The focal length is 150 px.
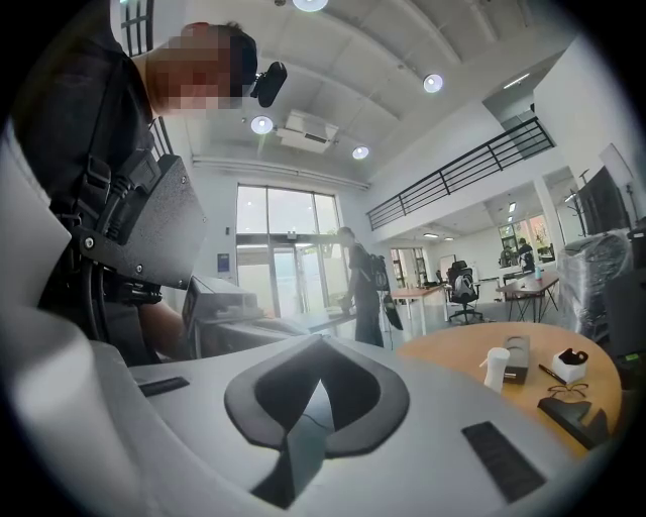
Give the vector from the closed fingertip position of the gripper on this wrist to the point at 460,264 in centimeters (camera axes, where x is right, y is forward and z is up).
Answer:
(392.7, 332.7, -14.5)

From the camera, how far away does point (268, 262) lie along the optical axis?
5.554 meters

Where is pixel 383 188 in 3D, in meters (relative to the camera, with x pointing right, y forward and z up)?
(3.031, 6.919, 3.428)

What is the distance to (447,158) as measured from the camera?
4.021m

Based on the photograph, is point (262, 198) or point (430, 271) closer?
point (262, 198)

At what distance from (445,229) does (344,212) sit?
5464mm

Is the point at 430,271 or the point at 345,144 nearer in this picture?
the point at 345,144

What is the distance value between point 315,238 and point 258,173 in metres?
3.705

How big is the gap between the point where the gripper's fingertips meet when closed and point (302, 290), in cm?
605.0

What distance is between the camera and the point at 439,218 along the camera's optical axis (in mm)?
4709

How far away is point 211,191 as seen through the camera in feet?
15.107

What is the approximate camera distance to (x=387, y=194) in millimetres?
6726

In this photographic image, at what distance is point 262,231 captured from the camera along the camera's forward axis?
5.586 m

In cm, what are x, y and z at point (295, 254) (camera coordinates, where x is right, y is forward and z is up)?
(-109.6, 611.9, 8.5)

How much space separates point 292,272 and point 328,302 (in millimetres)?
2050

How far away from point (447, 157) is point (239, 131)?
25.753 feet

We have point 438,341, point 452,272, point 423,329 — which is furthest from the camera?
point 452,272

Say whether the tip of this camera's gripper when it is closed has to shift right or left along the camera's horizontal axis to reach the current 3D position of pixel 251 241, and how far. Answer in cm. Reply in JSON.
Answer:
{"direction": "left", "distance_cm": 260.4}

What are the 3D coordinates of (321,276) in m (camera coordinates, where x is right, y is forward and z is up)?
(-0.031, 6.502, -0.823)

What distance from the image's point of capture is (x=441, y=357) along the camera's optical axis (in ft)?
2.303

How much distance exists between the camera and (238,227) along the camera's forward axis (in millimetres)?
5147

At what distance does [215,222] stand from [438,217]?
25.889 ft

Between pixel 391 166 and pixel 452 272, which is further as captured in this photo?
pixel 391 166

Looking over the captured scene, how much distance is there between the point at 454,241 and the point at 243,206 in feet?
40.020

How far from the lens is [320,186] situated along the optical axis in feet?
22.971

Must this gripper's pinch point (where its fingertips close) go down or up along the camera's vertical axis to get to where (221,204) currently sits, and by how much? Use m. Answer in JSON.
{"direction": "up", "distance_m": 1.946}

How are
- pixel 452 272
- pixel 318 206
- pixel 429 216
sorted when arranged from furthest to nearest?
1. pixel 318 206
2. pixel 429 216
3. pixel 452 272
